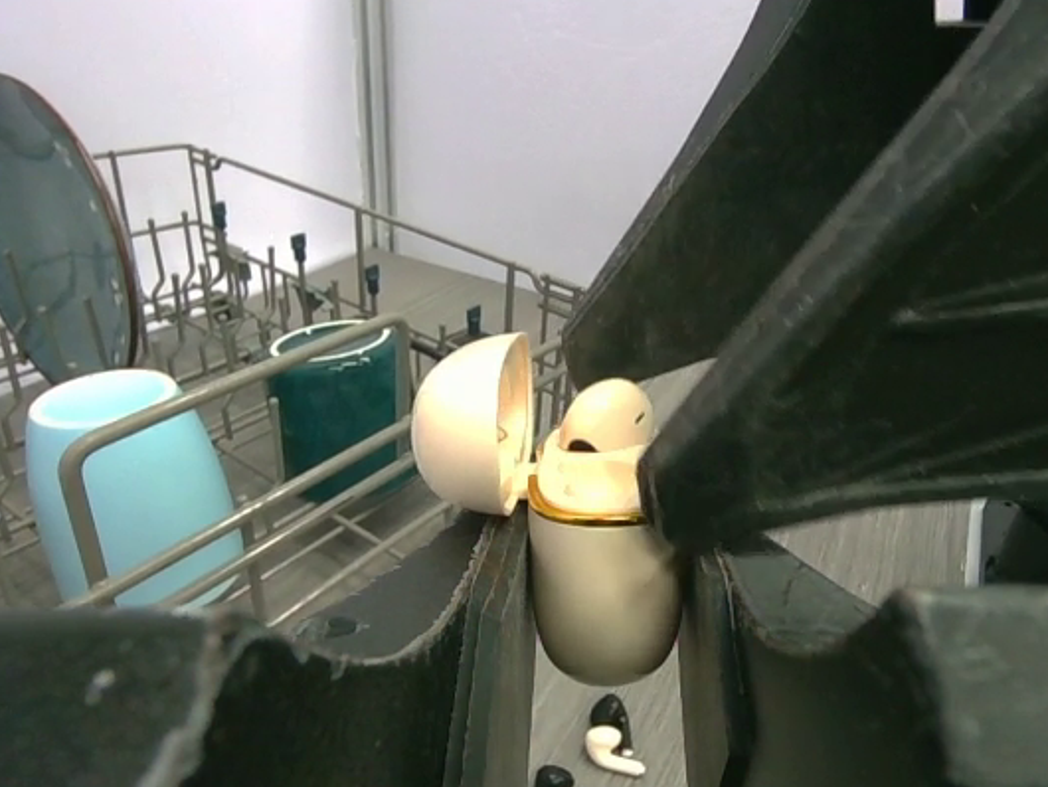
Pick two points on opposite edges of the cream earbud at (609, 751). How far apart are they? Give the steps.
Physical span ~ 2.5 cm
Opposite edges: (593, 728), (625, 773)
Span in the image = sqrt((625 - 593)**2 + (773 - 728)**2) = 55 px
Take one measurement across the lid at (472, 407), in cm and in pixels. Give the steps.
Physical span ~ 2.3 cm
Opposite edges: (472, 343), (472, 511)
Span in the image = 511 - 343 = 168 px
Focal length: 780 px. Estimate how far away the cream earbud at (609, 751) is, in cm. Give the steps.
Distance from the camera = focal length * physical span / span in the image = 780 * 2.5 / 55 = 35.5 cm
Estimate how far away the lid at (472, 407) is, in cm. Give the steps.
Distance from the camera = focal length * physical span / span in the image = 780 * 2.3 / 168 = 10.7 cm
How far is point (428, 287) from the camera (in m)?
0.854
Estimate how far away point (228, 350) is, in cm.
57.9
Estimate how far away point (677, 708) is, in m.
0.400
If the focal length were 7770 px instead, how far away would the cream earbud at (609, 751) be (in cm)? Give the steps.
Distance from the camera = focal length * physical span / span in the image = 7770 * 2.5 / 55 = 353.2 cm
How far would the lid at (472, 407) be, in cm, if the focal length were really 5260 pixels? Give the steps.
Distance from the camera = focal length * physical span / span in the image = 5260 * 2.3 / 168 = 72.0 cm
